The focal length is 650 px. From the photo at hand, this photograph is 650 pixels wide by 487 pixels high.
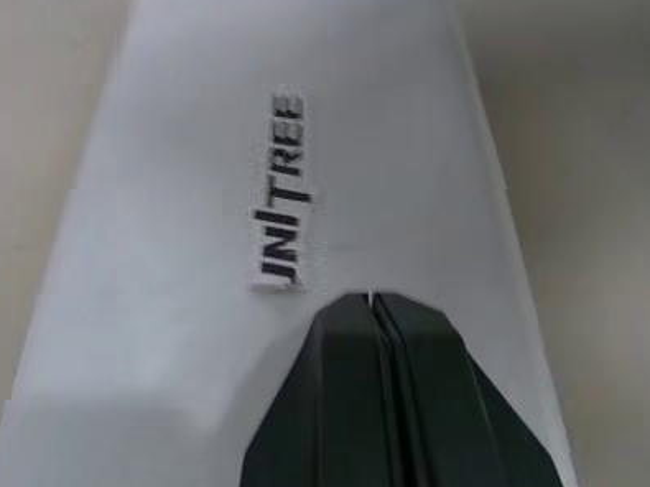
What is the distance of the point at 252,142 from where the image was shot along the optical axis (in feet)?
0.399

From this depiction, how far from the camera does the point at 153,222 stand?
0.364ft

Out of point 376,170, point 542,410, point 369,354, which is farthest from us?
point 376,170

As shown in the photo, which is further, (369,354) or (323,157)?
(323,157)

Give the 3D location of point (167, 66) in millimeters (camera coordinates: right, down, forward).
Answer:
(-33, -37, 139)

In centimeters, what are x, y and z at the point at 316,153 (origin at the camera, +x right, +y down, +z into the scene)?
(-0.2, -1.6, 12.0)

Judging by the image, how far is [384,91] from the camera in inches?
5.11

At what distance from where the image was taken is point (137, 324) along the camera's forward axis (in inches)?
4.01

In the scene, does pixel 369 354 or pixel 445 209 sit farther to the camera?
pixel 445 209

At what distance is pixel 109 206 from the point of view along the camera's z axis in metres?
0.115

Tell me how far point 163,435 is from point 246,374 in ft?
0.047

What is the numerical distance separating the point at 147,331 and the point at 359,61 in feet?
0.232

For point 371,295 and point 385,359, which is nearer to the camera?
point 385,359

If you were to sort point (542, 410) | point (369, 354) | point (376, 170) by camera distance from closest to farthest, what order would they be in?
point (369, 354) < point (542, 410) < point (376, 170)

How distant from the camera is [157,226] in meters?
0.111

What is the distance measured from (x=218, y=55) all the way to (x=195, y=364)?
71mm

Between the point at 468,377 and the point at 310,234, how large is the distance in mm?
46

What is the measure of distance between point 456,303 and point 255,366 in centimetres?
3.2

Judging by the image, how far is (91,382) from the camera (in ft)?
0.311

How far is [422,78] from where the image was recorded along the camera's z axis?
0.436 feet

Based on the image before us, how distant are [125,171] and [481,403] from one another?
0.080m

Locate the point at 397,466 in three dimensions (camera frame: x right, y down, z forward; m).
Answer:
(0.007, 0.022, 0.062)

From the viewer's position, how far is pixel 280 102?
12.7cm
